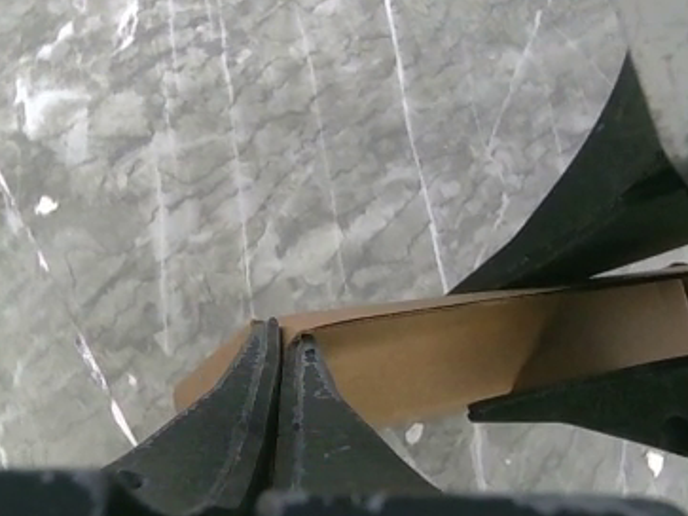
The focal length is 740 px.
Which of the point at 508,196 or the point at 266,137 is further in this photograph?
the point at 508,196

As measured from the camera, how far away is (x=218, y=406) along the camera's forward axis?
0.10 m

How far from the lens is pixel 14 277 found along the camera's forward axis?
0.718ft

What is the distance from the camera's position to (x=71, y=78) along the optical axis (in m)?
0.25

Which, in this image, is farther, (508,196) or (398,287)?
(508,196)

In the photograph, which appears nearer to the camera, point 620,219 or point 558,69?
point 620,219

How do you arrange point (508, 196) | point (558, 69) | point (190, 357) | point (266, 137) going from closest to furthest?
1. point (190, 357)
2. point (266, 137)
3. point (508, 196)
4. point (558, 69)

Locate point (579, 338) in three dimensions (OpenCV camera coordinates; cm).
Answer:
(5.9, 2.0, 18.9)

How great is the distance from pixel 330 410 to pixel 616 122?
0.08 m

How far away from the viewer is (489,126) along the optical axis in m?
0.32

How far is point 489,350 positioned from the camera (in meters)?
0.18

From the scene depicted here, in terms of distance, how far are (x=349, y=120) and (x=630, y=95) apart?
16.7 cm

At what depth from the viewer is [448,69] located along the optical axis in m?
0.32

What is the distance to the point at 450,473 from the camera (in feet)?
0.84

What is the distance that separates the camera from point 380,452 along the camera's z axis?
0.284 ft

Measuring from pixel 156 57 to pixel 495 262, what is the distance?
0.15m

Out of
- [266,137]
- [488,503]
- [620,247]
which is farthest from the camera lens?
[266,137]

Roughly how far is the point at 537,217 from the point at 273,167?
0.12 m

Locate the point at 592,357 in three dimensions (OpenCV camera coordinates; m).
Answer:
(0.063, 0.025, 0.190)

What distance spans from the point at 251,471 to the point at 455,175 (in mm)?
235

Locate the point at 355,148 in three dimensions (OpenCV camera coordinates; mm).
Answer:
(4, -42, 285)

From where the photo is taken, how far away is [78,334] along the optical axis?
22.1 cm
